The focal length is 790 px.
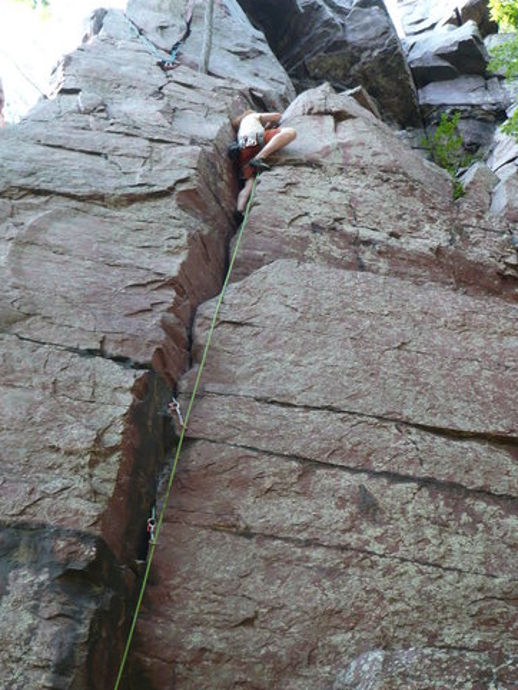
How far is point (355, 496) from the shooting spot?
4.36 metres

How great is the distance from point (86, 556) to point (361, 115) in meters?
5.46

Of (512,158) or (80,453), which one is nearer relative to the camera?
(80,453)

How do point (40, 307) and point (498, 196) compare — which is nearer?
point (40, 307)

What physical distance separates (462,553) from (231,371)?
5.70 ft

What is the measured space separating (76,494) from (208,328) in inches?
65.6

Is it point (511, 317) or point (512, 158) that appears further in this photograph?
point (512, 158)

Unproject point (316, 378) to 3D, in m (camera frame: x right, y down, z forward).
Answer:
(0.36, 0.21, 4.89)

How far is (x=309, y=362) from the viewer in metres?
4.97

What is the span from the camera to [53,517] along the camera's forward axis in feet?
12.0

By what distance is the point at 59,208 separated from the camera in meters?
5.42

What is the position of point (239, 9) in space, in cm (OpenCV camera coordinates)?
(-29, -506, 1196)

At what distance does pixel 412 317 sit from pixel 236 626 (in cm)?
246

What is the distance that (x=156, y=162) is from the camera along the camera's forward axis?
6.12 m

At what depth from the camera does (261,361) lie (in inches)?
195

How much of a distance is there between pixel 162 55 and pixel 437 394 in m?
5.73

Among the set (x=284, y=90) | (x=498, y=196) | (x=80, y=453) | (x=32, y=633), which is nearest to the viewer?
(x=32, y=633)

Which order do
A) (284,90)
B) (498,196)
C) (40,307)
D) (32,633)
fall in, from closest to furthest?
(32,633) → (40,307) → (498,196) → (284,90)

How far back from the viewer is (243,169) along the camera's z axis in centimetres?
689

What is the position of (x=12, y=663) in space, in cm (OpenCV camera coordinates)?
(-101, 131, 325)

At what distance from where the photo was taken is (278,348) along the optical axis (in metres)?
5.04

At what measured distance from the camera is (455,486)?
4475 millimetres

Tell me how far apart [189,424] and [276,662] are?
145 centimetres
